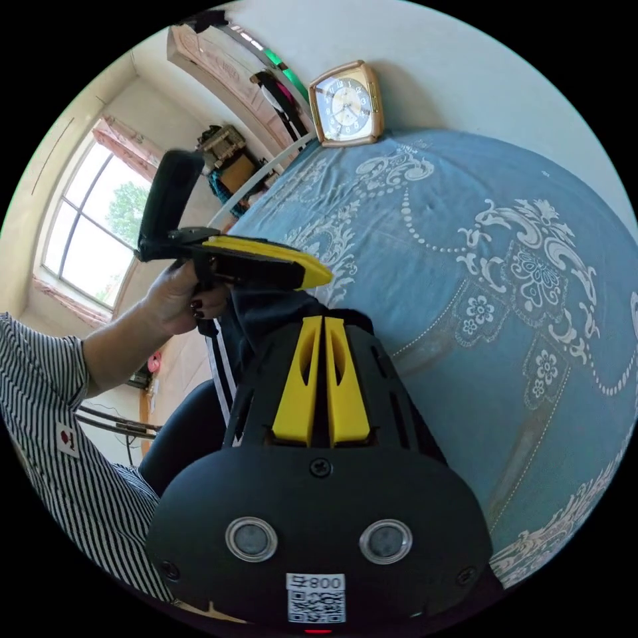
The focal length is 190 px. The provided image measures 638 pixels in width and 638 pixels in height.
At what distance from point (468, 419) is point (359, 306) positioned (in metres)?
0.222

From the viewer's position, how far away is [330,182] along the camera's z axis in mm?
507

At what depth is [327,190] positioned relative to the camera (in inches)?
19.47

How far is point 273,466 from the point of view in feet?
0.147

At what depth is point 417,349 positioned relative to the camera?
0.224 m

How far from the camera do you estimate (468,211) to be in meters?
0.241

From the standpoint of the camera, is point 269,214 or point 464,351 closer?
point 464,351

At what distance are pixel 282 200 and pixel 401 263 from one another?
1.976 ft

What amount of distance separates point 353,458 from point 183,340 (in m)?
2.941

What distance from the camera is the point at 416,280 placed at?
25.8cm

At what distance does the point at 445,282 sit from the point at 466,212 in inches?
6.53

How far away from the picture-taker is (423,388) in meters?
0.203

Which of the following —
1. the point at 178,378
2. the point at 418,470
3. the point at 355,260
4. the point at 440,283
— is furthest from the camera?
the point at 178,378

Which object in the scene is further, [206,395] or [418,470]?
[206,395]

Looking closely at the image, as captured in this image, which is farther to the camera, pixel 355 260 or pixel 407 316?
pixel 355 260

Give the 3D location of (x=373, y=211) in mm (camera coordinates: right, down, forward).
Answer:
(113, -250, 359)

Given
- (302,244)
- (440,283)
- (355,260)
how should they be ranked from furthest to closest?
(302,244), (355,260), (440,283)

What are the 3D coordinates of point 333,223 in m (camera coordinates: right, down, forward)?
(0.026, -0.245, 0.412)

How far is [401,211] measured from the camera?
32.0cm

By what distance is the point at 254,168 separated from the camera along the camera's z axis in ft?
5.634

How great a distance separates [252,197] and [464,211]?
2.295m

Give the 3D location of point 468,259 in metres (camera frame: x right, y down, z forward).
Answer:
(0.220, -0.100, 0.222)

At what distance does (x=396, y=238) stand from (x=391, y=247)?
0.079ft
